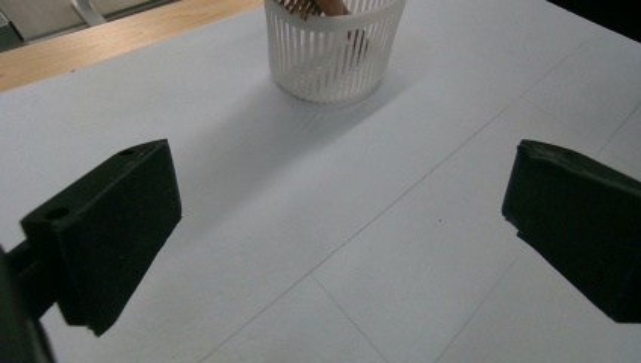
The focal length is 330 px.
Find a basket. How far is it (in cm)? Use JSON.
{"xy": [330, 50], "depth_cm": 26.6}
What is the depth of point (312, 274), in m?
0.225
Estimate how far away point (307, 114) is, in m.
0.312
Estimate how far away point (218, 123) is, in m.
0.296
